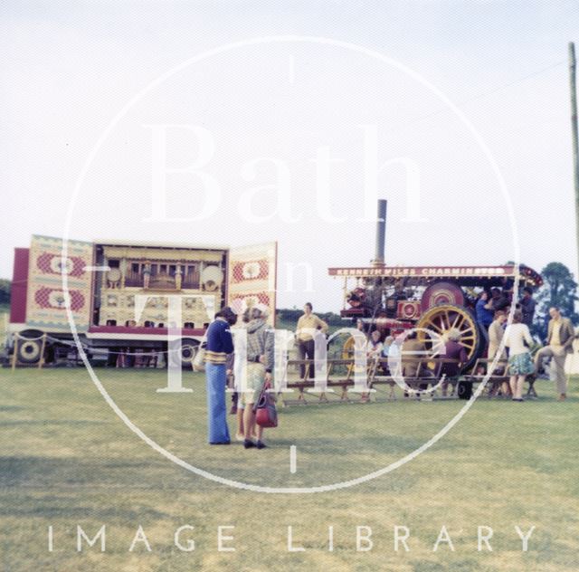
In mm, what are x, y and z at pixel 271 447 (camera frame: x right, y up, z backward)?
(-177, -1619, -7332)

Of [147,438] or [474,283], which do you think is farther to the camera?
[474,283]

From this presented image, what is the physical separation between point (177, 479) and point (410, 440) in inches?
121

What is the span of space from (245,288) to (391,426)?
925 cm

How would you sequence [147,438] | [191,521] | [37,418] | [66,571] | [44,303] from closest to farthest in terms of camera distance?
[66,571], [191,521], [147,438], [37,418], [44,303]

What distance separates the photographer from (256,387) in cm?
738

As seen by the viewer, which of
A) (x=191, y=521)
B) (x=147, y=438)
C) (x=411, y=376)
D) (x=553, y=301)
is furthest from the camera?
(x=553, y=301)

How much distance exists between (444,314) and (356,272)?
2.76 metres

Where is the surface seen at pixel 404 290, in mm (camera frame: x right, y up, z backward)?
(2665, -94, -16891)

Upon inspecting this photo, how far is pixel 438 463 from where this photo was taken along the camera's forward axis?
6531 mm

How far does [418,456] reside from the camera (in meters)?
6.87

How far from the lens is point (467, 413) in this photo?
10.4m

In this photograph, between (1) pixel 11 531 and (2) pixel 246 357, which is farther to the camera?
(2) pixel 246 357

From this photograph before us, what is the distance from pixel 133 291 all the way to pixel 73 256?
5.76 ft

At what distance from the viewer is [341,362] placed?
11.6m

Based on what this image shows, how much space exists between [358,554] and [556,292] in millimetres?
61977

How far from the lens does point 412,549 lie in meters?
4.07

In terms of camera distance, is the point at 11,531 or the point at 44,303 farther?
the point at 44,303

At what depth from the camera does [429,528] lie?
4.48 metres

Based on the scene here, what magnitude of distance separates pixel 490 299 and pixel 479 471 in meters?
9.72

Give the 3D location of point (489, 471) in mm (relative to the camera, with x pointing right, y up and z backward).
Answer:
(1706, -1575, -6223)

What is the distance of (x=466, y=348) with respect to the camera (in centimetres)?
1478

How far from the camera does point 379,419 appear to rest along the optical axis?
9648 millimetres
